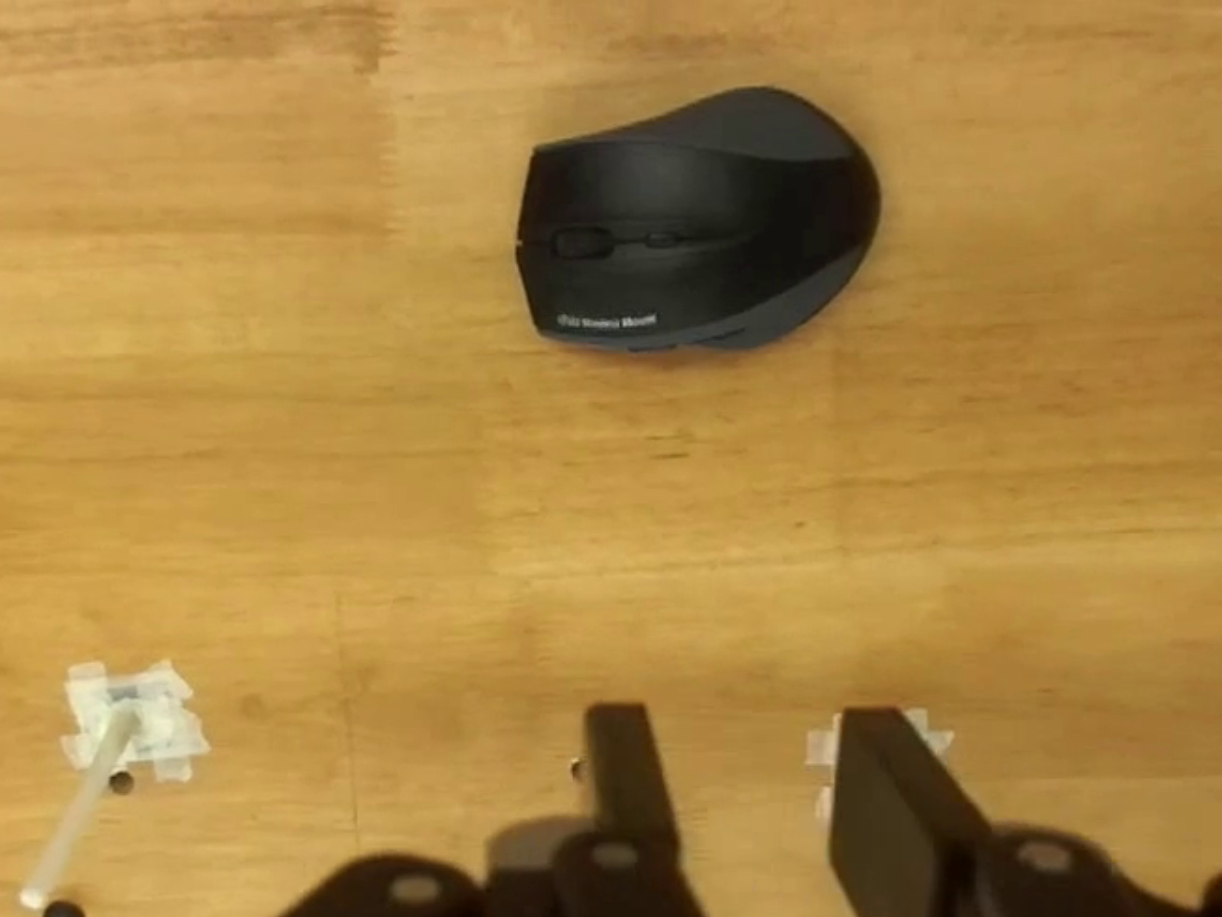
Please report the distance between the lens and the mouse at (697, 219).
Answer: Roughly 37.8 cm.
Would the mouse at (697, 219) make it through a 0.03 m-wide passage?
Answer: Nope
